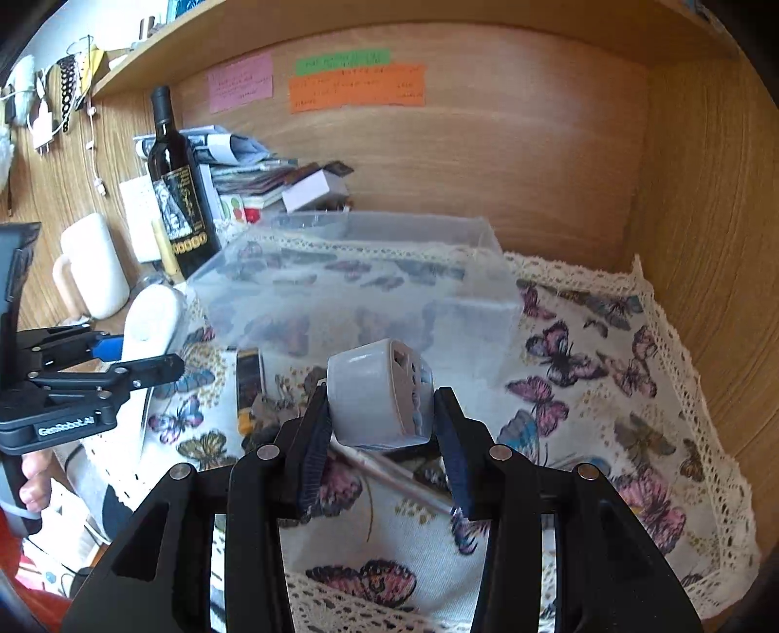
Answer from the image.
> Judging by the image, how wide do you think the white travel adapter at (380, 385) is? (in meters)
~0.040 m.
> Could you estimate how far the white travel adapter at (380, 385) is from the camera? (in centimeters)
~9.8 cm.
